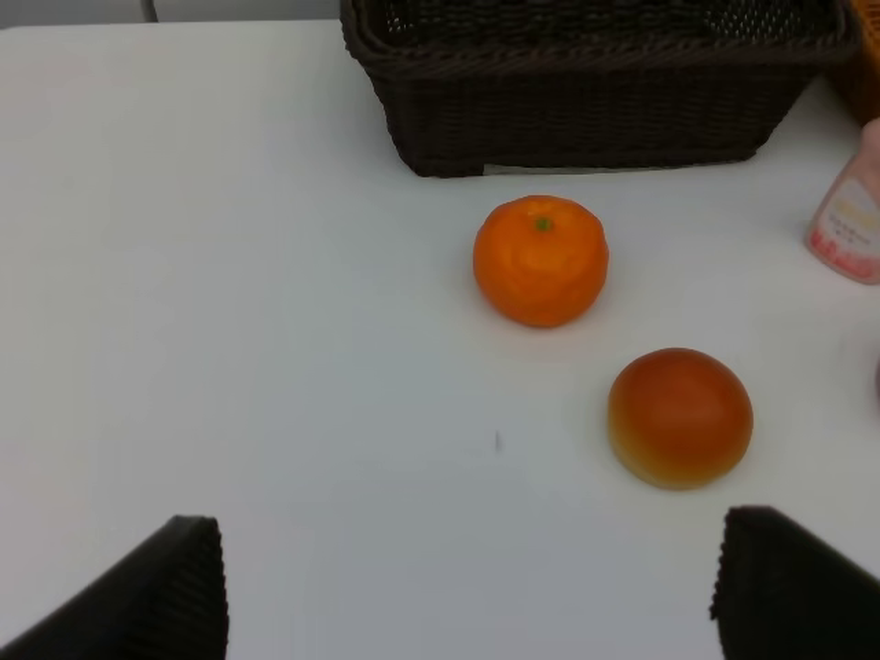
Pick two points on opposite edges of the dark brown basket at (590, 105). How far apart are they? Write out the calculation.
Real span ≈ 23.2 cm
Endpoints: (374, 89), (805, 89)
Span in the image = 805 - 374 = 431 px
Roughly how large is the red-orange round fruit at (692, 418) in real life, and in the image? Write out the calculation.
Real span ≈ 6.1 cm
Endpoints: (608, 418), (752, 418)
Span in the image = 752 - 608 = 144 px
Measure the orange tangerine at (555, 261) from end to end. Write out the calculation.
Real span ≈ 6.8 cm
Endpoints: (473, 261), (608, 261)
Span in the image = 608 - 473 = 135 px
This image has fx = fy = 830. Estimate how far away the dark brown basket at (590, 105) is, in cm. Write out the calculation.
Distance from the camera = focal length · real span / span in the image = 830 · 23.2 / 431 = 44.7 cm
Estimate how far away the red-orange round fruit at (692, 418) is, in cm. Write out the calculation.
Distance from the camera = focal length · real span / span in the image = 830 · 6.1 / 144 = 35.2 cm
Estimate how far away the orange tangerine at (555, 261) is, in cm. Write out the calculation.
Distance from the camera = focal length · real span / span in the image = 830 · 6.8 / 135 = 41.8 cm
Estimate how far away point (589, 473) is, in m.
0.386
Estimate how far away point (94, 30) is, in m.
0.582
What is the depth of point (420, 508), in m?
0.373
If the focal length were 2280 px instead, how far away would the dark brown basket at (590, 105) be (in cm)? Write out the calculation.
Distance from the camera = focal length · real span / span in the image = 2280 · 23.2 / 431 = 122.7 cm
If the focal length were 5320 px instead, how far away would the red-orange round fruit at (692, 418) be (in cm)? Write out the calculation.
Distance from the camera = focal length · real span / span in the image = 5320 · 6.1 / 144 = 225.4 cm
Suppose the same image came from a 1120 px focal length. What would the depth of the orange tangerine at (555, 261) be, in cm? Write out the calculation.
Distance from the camera = focal length · real span / span in the image = 1120 · 6.8 / 135 = 56.4 cm
